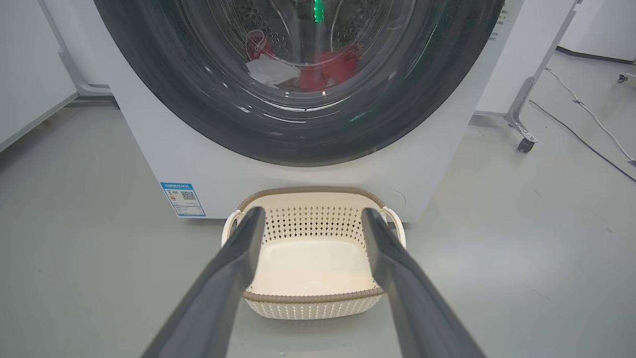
From where this photo was taken, how far away is the spot at pixel x=220, y=104 (centimetres)? Round it. -> Approx. 34 cm
Depth comparison between the spot at pixel x=572, y=84 and the spot at pixel x=112, y=104: which is farther? -> The spot at pixel x=572, y=84
Need depth of the spot at pixel x=412, y=50 from the camera. Use centimetres. Round it. -> Approx. 31 cm
how far away is the spot at pixel x=139, y=48 from the camera in this shot
Use centimetres. Round it. -> Approx. 29 cm
Say how far the spot at pixel x=139, y=48 is from the spot at pixel x=220, y=104. Use centimetres. Round it. -> Approx. 11 cm
Estimate depth: the spot at pixel x=569, y=81. Use centimetres. Round it. -> Approx. 159 cm
need distance the spot at pixel x=569, y=81 to the spot at pixel x=572, y=84
Use centimetres. Round it. -> Approx. 7 cm
What is the depth value of the spot at pixel x=209, y=239 (centimetres)? Round it. -> Approx. 55 cm
